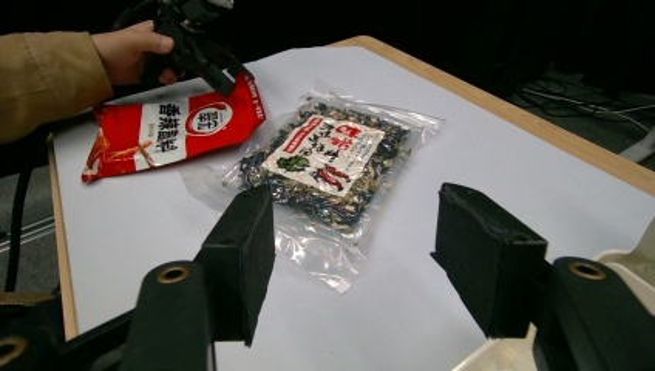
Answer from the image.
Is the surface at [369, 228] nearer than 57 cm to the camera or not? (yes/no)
Yes.
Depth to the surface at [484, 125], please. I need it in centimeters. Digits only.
43.0
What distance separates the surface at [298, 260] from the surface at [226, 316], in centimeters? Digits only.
22.8
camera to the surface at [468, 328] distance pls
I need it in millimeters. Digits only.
250
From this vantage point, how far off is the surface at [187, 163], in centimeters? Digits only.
39.7
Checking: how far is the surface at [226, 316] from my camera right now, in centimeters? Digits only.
7.1
